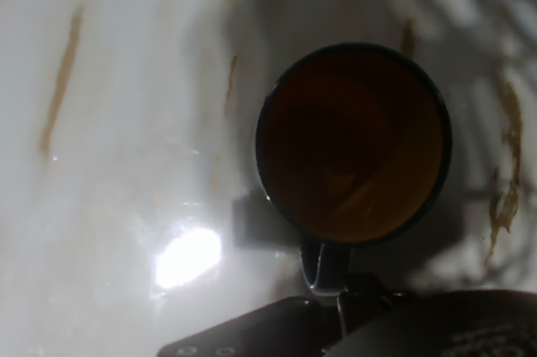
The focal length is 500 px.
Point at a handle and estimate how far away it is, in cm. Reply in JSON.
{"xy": [326, 260], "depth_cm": 21.8}
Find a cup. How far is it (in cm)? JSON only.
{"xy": [353, 132], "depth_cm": 30.2}
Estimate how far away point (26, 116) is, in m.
0.289
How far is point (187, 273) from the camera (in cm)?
29.8
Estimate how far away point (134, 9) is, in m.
0.296
